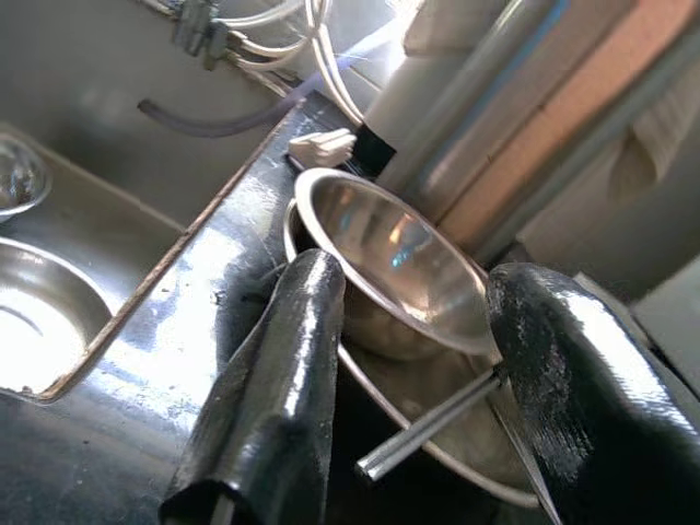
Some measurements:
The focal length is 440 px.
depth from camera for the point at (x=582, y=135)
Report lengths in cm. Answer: 29.0 centimeters
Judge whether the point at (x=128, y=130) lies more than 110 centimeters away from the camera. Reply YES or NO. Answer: NO
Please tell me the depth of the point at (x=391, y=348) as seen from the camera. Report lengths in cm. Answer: 18.9 centimeters
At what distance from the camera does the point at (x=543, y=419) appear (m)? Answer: 0.067 meters
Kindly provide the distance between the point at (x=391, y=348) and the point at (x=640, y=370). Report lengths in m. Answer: 0.133 meters
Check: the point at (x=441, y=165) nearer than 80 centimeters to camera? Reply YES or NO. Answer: YES
